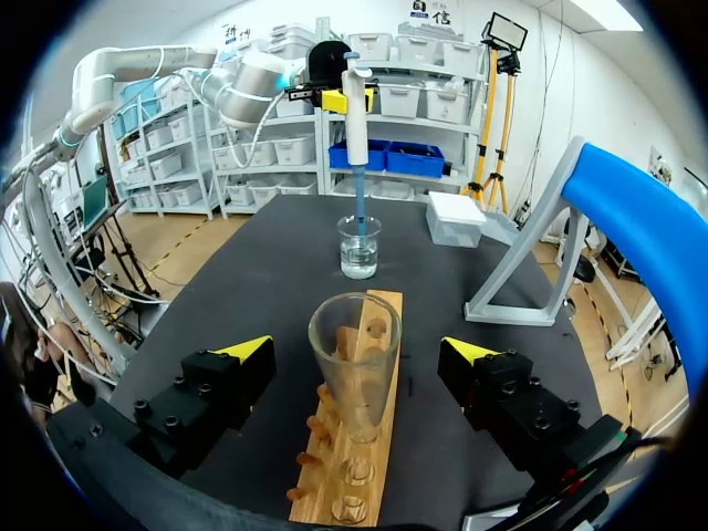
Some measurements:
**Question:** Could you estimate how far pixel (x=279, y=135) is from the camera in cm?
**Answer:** 206.3

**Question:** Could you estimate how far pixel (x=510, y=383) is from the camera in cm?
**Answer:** 6.1

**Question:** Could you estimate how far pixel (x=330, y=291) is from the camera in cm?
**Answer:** 34.9

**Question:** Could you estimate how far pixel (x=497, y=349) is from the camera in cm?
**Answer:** 25.4

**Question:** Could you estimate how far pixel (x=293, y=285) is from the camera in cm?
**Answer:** 35.7

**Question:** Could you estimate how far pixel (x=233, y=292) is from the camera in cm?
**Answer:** 33.9

